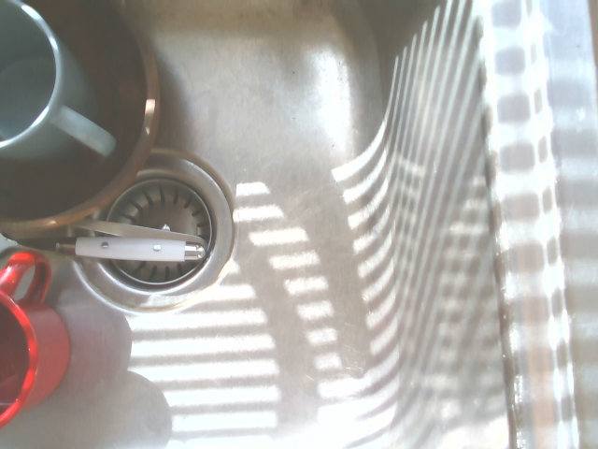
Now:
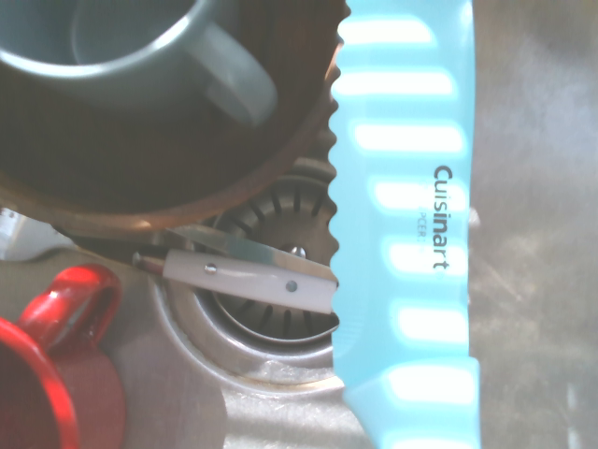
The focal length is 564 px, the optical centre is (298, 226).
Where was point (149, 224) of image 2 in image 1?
[55, 222]
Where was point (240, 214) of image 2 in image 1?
[125, 209]
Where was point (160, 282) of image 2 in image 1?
[76, 259]
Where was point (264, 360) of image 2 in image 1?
[149, 295]
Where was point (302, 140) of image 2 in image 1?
[136, 160]
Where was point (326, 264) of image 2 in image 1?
[182, 232]
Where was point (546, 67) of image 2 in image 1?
[292, 90]
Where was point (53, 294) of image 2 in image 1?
[9, 268]
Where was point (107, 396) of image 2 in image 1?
[51, 326]
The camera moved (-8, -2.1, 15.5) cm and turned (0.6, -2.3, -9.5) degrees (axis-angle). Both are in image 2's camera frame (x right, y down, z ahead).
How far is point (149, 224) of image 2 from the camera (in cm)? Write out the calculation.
Same point in image 1: (55, 222)
Lens distortion: small
Without the rotation = (55, 222) rotated by (-0.6, 2.3, 9.5) degrees = (85, 190)
Shift in x = 85 - 149 = -64 px
Pixels from centre = 85 - 298 = -213 px
Depth = (focal length · move right - pixels from centre · move ahead) / shift = (564 · (-8) - (-213) · 15.5) / (-64) = (-4512 - (-3301.5)) / (-64) = -1210.5 / (-64) = 18.9 cm
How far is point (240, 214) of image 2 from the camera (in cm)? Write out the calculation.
Same point in image 1: (125, 209)
Lens distortion: small
Without the rotation = (125, 209) rotated by (-0.6, 2.3, 9.5) degrees = (154, 189)
Shift in x = 154 - 240 = -86 px
Pixels from centre = 154 - 298 = -144 px
Depth = (focal length · move right - pixels from centre · move ahead) / shift = (564 · (-8) - (-144) · 15.5) / (-86) = (-4512 - (-2232)) / (-86) = -2280 / (-86) = 26.5 cm
